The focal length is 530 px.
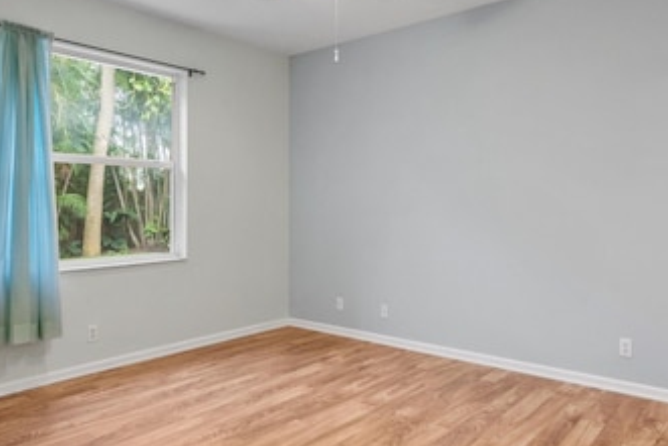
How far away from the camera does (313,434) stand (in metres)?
2.95

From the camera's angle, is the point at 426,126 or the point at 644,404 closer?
the point at 644,404

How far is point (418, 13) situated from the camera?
4.26m

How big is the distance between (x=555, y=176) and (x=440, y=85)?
126cm

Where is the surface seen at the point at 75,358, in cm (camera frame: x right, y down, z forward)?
(-189, 99, 405)

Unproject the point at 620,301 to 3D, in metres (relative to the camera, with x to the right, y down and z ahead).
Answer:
(1.94, 0.53, 3.47)

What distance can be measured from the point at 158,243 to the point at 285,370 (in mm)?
1640

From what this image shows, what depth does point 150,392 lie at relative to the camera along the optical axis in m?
3.68

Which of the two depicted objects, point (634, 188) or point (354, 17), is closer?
point (634, 188)

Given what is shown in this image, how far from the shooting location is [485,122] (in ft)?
13.6

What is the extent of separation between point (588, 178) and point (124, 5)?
374 cm

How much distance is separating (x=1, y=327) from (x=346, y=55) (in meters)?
3.57

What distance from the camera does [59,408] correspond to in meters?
3.42

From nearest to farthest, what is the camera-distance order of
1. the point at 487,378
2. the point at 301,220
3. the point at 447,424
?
the point at 447,424 → the point at 487,378 → the point at 301,220

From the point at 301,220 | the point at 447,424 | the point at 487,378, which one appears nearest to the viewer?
the point at 447,424

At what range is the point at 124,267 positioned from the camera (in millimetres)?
4338

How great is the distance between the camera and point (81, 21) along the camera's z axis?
13.1ft

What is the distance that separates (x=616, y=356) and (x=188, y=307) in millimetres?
3437

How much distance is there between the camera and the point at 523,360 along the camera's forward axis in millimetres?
3952

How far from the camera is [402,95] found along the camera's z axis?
4.66 m

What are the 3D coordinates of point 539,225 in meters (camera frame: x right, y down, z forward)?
(1.54, 0.01, 3.84)

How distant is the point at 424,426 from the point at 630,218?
75.8 inches

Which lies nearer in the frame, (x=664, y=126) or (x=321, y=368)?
(x=664, y=126)
